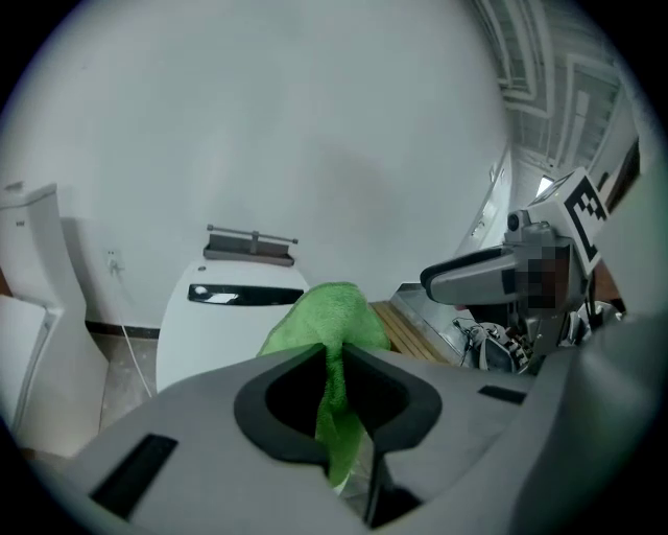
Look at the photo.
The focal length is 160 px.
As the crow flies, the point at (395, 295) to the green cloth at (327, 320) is 129.9 cm.
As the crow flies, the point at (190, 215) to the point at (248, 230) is 20.1 cm.
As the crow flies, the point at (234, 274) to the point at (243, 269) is 3.9 cm.
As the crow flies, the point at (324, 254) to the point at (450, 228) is 119.6 cm.
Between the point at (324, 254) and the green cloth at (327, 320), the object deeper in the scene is the point at (324, 254).
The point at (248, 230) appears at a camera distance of 50.8 cm.
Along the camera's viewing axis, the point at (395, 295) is 128.6 cm out.
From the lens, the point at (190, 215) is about 38.1 cm away.
